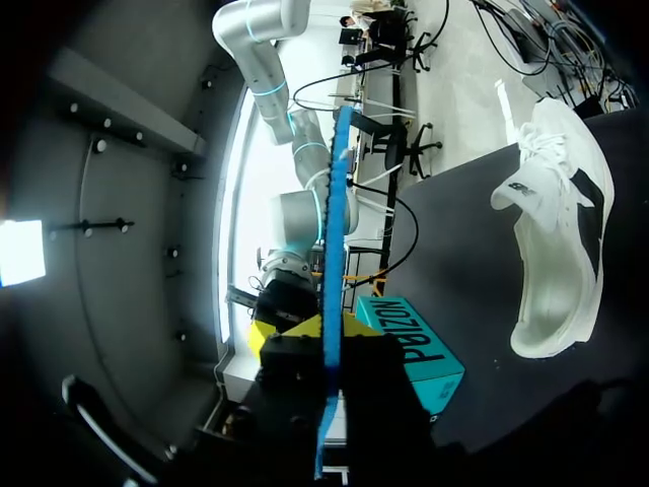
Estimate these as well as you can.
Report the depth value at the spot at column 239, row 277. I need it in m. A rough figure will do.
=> ~3.3 meters
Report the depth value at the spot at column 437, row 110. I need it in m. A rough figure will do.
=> ~1.8 meters
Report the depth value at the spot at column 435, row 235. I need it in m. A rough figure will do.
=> ~0.5 meters
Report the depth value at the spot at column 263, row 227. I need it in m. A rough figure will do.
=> ~3.2 meters
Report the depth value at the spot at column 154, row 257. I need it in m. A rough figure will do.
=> ~2.4 meters
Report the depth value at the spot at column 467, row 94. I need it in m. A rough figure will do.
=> ~1.2 meters
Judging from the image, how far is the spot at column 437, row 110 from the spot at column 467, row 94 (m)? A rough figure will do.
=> ~0.6 meters
